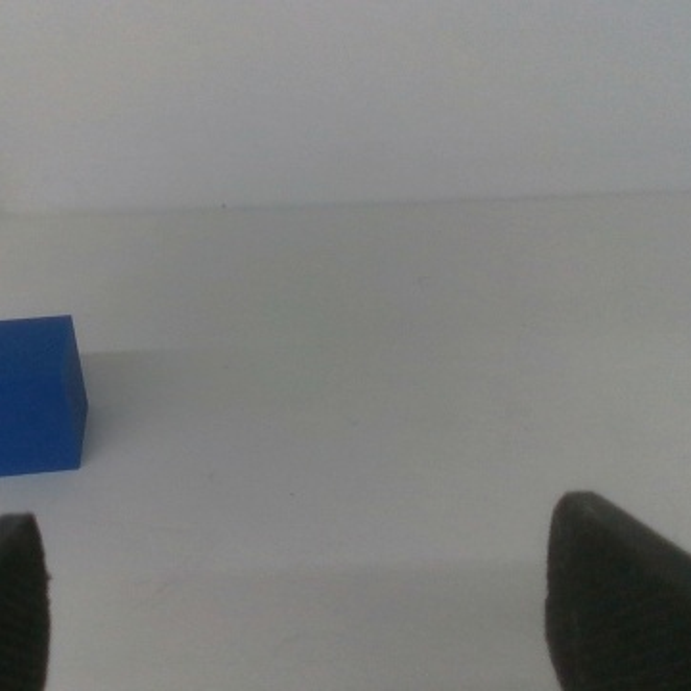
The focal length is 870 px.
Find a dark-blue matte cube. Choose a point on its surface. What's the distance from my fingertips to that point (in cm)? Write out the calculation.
Where the fingertips would meet: pixel (311, 558), depth ≈ 11.9 cm
Dark-blue matte cube: pixel (12, 390), depth ≈ 36.3 cm
Forward = object depth − fingertip depth = 36.3 − 11.9 = 24.4 cm
Right of the fingertips ≈ -11.7 cm
Down from the fingertips ≈ -1.2 cm
Distance = √(forward² + right² + down²) = √(24.4² + (-11.7)² + (-1.2)²) = 27.1 cm
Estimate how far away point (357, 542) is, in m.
0.341
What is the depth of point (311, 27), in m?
0.568
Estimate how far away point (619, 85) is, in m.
0.584
